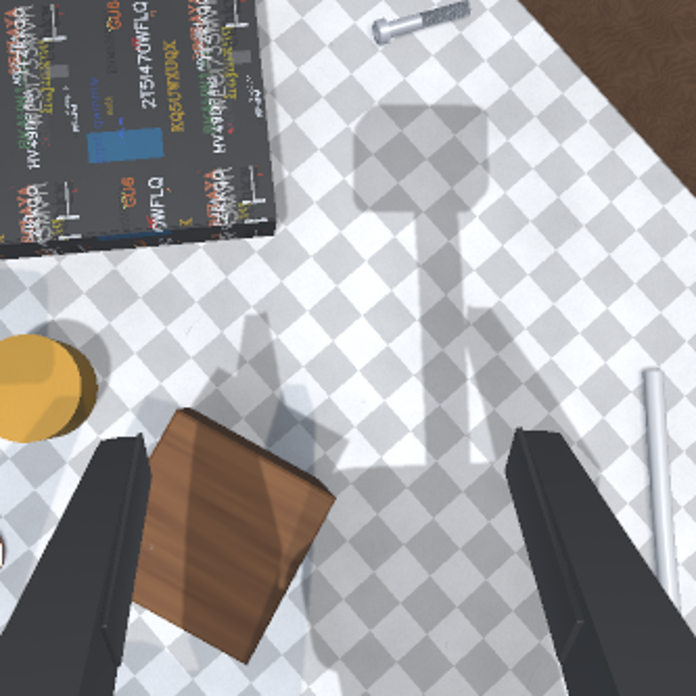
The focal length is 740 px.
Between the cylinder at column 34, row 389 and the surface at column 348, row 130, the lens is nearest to the cylinder at column 34, row 389.
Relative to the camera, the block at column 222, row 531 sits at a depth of 218mm.
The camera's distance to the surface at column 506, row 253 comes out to 294mm.
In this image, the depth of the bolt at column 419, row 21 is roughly 288mm.
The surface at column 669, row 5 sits 637mm from the camera.
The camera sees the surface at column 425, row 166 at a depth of 292mm.
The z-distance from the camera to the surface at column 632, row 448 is 295mm.
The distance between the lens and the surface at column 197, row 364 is 275mm.
